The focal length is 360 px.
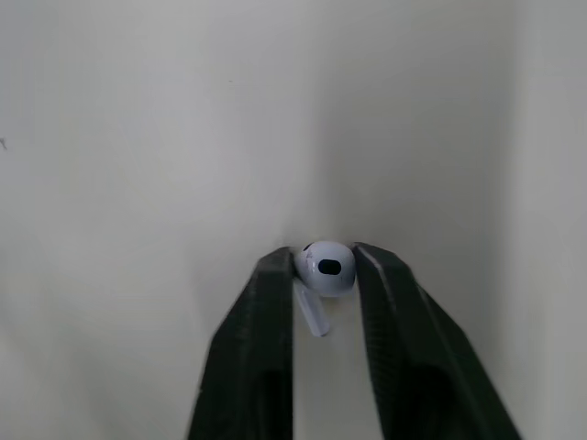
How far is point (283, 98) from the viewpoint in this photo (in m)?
0.09

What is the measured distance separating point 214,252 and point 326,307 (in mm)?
37

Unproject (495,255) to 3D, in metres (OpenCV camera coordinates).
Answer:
(0.057, 0.010, 0.102)

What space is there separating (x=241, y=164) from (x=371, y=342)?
2.16 inches

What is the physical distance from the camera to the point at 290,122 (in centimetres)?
9.2

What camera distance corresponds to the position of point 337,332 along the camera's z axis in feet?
0.35

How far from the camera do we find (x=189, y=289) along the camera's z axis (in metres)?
0.11

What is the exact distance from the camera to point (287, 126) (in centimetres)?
9.2

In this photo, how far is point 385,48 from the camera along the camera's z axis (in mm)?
85

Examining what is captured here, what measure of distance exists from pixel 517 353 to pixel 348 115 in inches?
3.64

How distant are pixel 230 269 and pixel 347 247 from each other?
0.115 ft

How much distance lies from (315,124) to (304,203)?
0.071 ft

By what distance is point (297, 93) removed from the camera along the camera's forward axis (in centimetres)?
9.0

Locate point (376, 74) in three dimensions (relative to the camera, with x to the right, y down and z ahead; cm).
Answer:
(2.0, -3.6, 8.7)

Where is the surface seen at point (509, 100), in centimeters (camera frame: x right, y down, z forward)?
(5.3, -3.0, 8.8)

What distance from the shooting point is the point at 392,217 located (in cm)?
9.9

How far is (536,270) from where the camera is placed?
104 millimetres
